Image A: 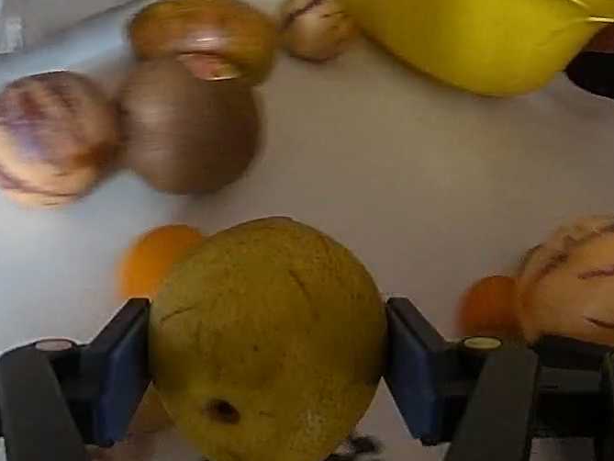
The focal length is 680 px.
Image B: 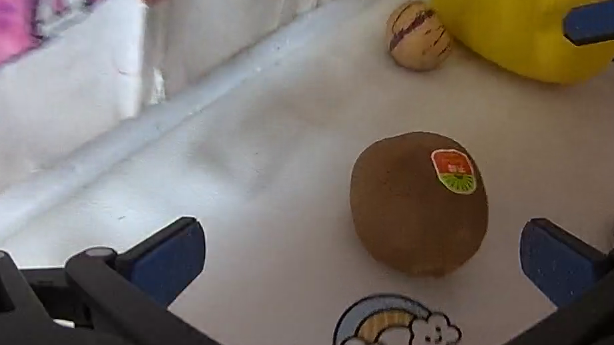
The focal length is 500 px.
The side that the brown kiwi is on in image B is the right.
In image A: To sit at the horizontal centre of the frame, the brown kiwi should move right.
